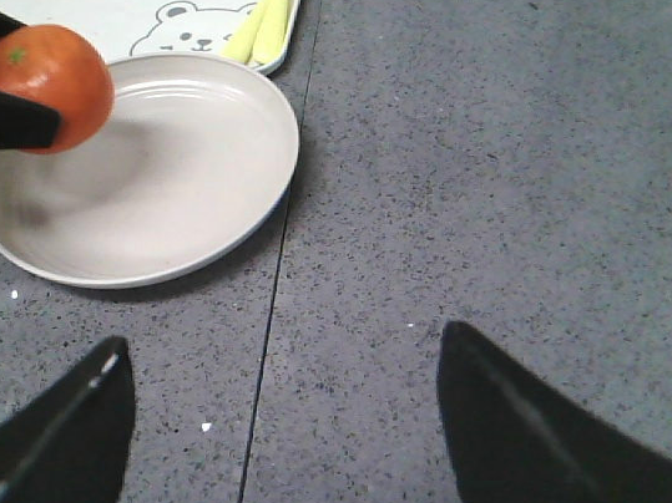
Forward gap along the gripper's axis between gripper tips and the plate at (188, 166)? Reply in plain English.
To be level with the plate at (188, 166), the gripper must still advance 28.7 centimeters.
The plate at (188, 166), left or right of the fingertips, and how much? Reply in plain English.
Compared with the fingertips, the plate at (188, 166) sits off to the side by 6.5 centimeters left.
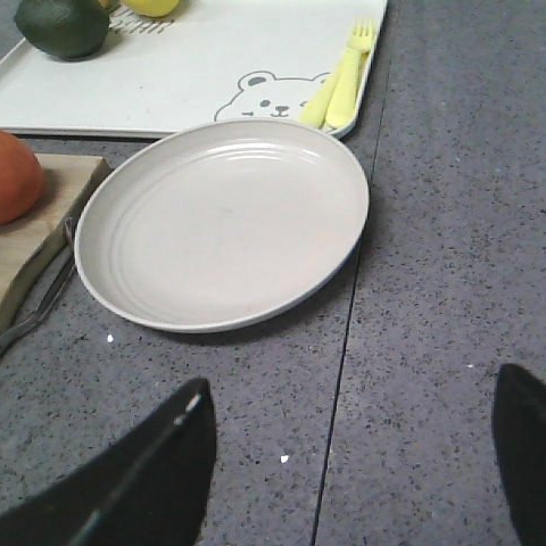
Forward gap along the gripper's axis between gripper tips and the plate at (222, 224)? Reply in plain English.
To be level with the plate at (222, 224), the gripper must still advance 29.1 centimeters.
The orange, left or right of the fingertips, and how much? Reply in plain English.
Compared with the fingertips, the orange sits off to the side by 23.3 centimeters left.
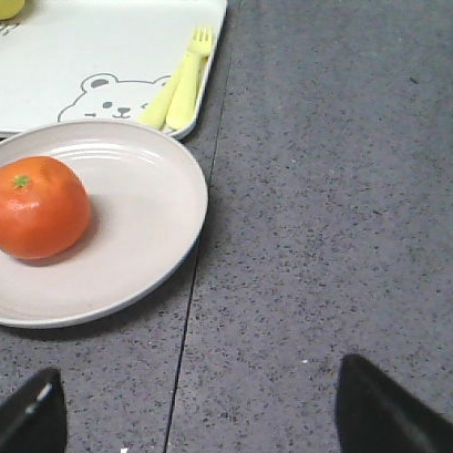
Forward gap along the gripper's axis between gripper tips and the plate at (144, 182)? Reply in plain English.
To be level with the plate at (144, 182), the gripper must still advance 31.7 centimeters.
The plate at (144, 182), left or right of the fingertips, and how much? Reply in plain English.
Compared with the fingertips, the plate at (144, 182) sits off to the side by 4.5 centimeters left.
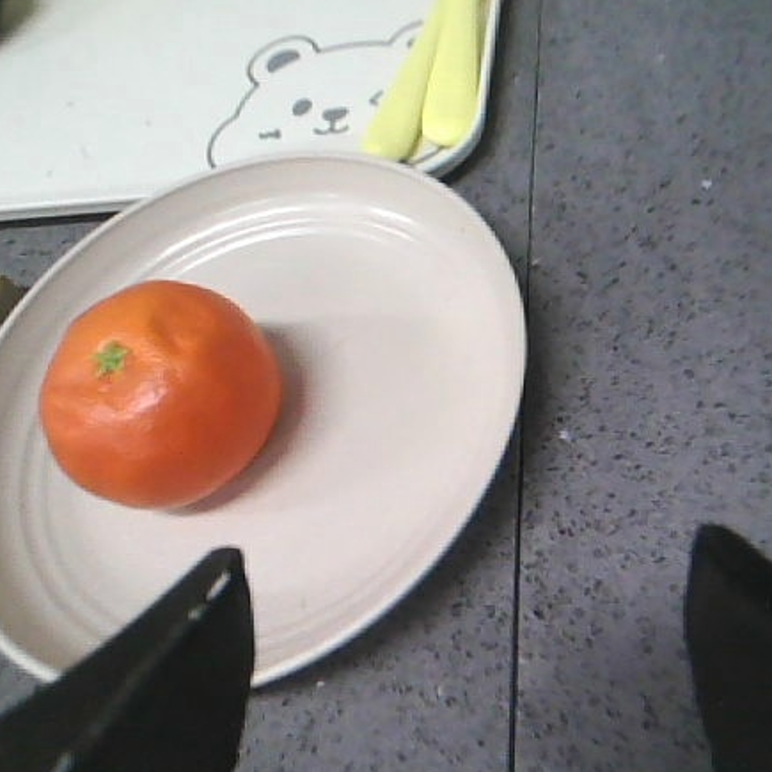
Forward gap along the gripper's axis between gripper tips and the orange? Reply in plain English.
To be level with the orange, the gripper must still advance 13.4 centimeters.
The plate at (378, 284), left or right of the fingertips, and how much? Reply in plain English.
Compared with the fingertips, the plate at (378, 284) sits off to the side by 3.5 centimeters left.
